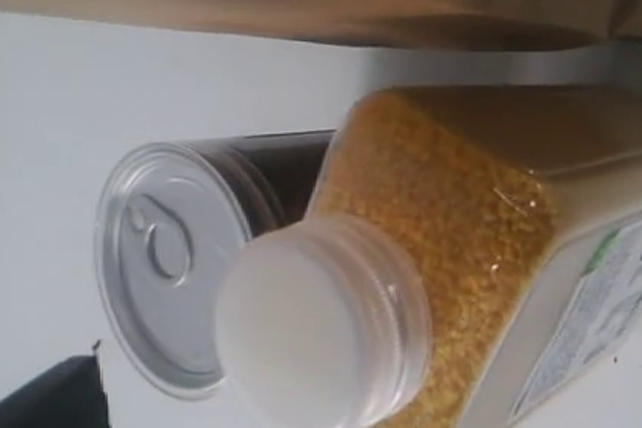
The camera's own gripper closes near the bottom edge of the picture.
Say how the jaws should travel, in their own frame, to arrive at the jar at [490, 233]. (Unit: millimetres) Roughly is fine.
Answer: right 17, up 18, forward 30
